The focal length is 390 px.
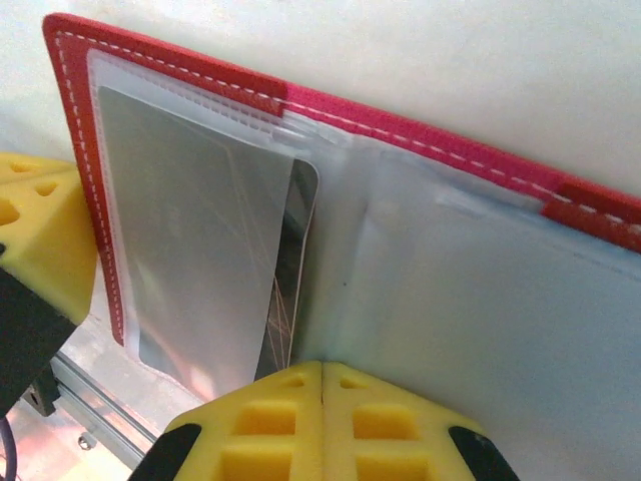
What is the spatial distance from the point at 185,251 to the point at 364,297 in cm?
4.7

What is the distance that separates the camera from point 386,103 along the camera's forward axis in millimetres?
62

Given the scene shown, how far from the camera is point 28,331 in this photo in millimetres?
96

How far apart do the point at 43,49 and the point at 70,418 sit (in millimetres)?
229

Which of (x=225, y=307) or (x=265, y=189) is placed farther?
(x=225, y=307)

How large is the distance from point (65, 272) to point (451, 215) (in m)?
0.10

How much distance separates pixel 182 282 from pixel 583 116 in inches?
3.61

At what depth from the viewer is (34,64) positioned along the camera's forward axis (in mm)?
105

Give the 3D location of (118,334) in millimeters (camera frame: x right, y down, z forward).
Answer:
(-70, 33, 136)

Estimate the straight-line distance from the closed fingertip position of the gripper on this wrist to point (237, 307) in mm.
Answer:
27

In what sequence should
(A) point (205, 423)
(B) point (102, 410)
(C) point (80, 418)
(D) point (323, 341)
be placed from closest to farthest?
(A) point (205, 423), (D) point (323, 341), (B) point (102, 410), (C) point (80, 418)

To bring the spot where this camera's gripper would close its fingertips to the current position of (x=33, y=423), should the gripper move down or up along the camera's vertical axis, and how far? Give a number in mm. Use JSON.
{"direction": "down", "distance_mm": 99}

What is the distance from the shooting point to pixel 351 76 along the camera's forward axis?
0.06 m

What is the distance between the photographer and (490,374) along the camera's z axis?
0.07 meters

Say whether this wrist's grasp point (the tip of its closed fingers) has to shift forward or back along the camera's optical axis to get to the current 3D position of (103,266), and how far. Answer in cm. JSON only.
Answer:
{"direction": "forward", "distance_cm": 2.5}

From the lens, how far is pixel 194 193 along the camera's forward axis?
87 millimetres

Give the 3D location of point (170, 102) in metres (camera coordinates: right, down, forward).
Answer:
(-0.030, -0.028, 0.080)

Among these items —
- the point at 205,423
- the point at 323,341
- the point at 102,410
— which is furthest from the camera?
the point at 102,410

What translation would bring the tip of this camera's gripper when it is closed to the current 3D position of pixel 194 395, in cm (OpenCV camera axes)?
(-4.2, 1.7, 3.4)

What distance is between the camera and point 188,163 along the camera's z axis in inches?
3.29

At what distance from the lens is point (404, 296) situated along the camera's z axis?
7.4 cm

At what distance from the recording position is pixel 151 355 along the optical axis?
0.13m

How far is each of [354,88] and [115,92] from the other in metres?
0.06

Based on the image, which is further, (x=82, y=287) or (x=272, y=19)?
(x=82, y=287)

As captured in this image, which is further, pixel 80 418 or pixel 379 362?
pixel 80 418

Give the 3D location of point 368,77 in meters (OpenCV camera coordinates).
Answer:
(0.008, -0.025, 0.061)

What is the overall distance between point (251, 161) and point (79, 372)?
0.19 m
